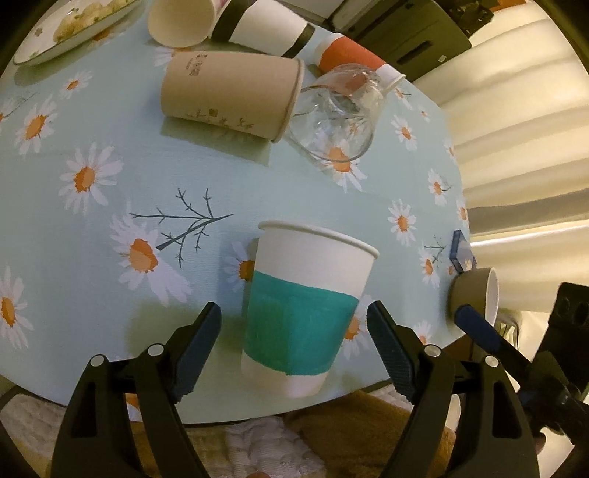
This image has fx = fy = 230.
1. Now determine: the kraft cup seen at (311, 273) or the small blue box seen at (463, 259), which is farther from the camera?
The small blue box.
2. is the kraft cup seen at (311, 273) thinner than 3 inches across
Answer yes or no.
Yes.
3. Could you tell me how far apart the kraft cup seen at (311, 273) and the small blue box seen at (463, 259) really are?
Approx. 33.0 centimeters.
